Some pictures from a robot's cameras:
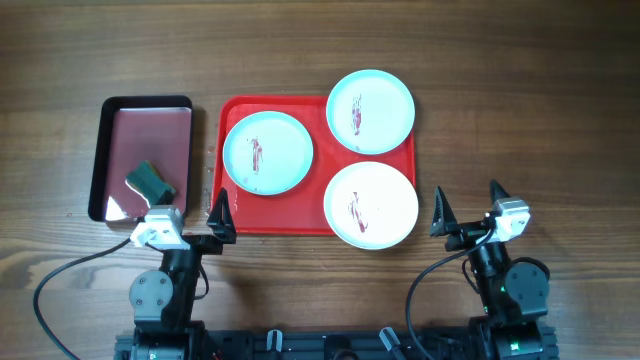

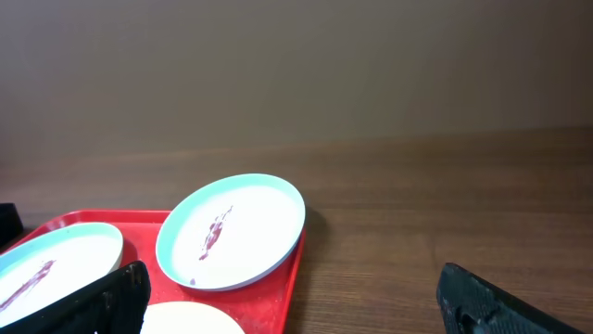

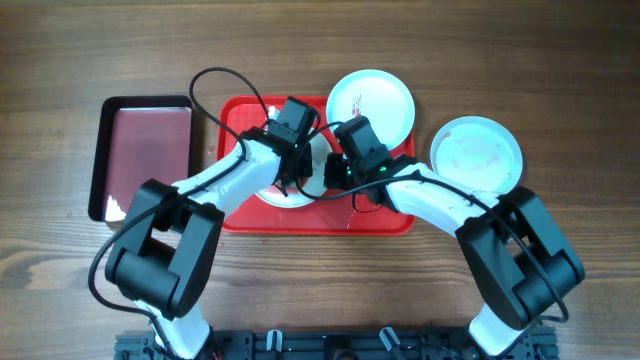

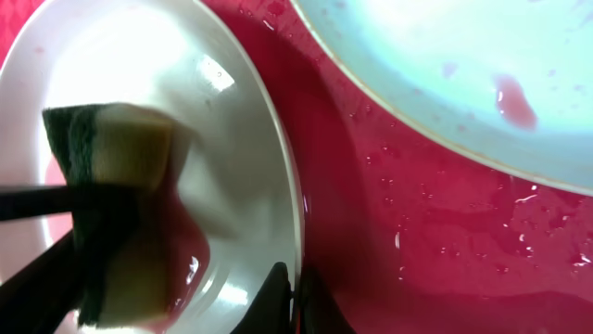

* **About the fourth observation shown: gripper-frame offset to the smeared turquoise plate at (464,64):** Right: 5 centimeters, up: 6 centimeters, forward: 1 centimeter
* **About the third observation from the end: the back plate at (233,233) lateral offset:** Left: 8 centimeters
